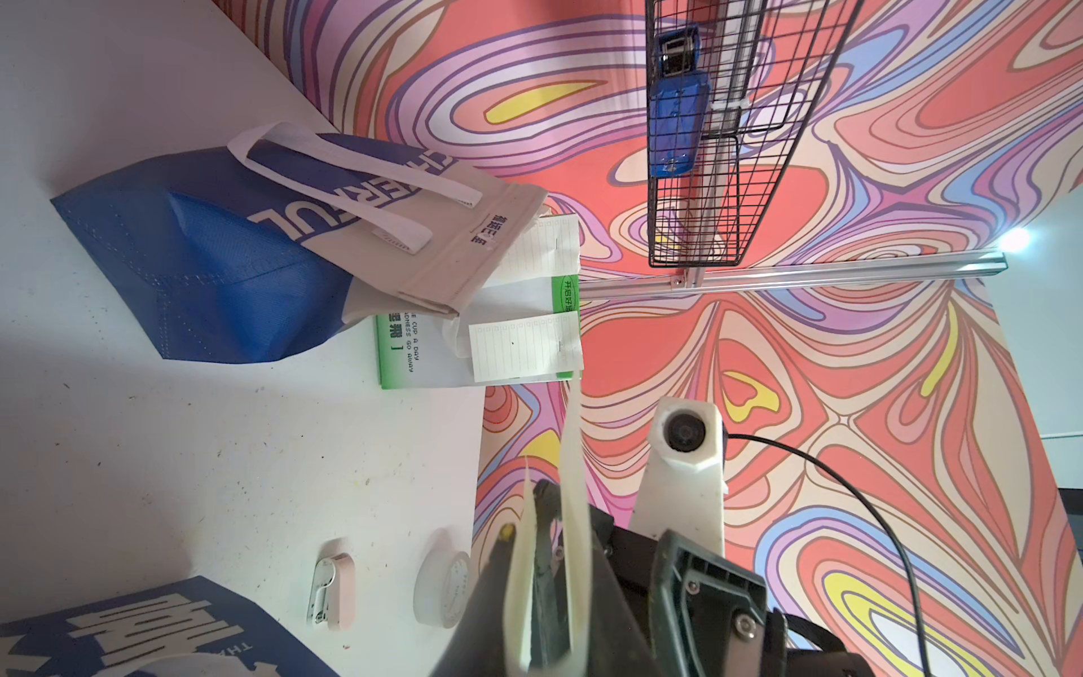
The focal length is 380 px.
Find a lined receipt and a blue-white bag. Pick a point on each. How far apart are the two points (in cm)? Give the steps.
Lined receipt: pixel (532, 346), depth ≈ 47.8 cm
Blue-white bag: pixel (404, 224), depth ≈ 24.0 cm
Offset across the image ≈ 10.9 cm
Depth offset = 47.8 − 24.0 = 23.8 cm
Distance = √(offset across the image² + depth offset²) = √(10.9² + 23.8²) = 26.2 cm
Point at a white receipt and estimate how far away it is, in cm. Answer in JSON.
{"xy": [543, 252], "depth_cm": 48.0}
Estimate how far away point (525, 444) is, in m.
0.824
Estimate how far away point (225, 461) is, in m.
0.329
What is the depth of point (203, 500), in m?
0.312
